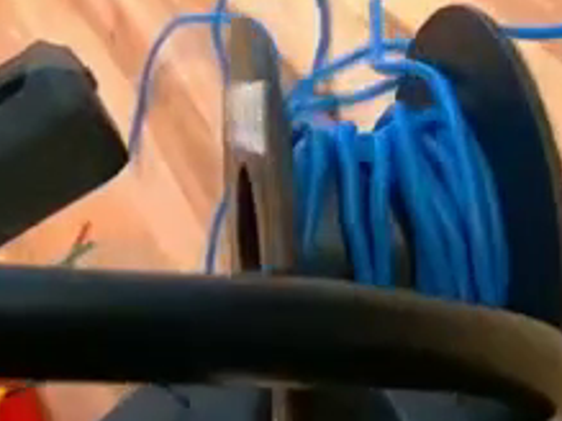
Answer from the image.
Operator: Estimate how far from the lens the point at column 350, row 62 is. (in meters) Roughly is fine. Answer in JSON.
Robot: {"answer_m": 0.24}
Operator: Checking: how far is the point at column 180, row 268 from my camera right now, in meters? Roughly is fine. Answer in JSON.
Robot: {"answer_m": 0.28}
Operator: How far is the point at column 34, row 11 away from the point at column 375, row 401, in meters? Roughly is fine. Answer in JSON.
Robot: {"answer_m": 0.34}
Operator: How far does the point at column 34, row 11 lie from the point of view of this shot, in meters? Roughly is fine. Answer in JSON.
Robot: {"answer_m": 0.37}
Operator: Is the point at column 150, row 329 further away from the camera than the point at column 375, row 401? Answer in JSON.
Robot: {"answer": false}
